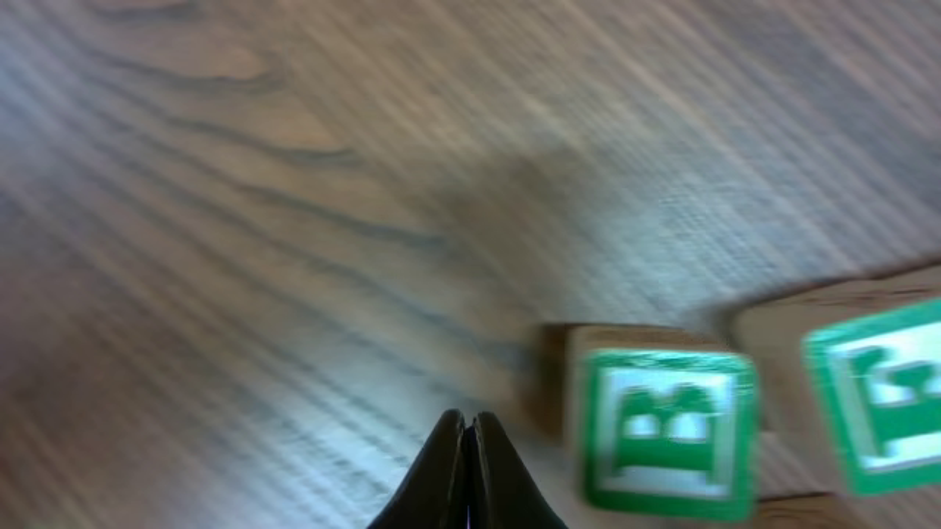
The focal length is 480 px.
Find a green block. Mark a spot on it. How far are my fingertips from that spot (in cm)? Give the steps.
Where the fingertips would meet: at (465, 437), depth ≈ 9.5 cm
Green block: at (874, 353), depth ≈ 8.2 cm
Forward = object depth − fingertip depth = 8.2 − 9.5 = -1.3 cm
Right of the fingertips ≈ 7.1 cm
Down from the fingertips ≈ -1.9 cm
Distance = √(forward² + right² + down²) = √((-1.3)² + 7.1² + (-1.9)²) = 7.5 cm
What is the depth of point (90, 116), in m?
0.136
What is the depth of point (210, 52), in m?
0.131
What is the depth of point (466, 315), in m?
0.121
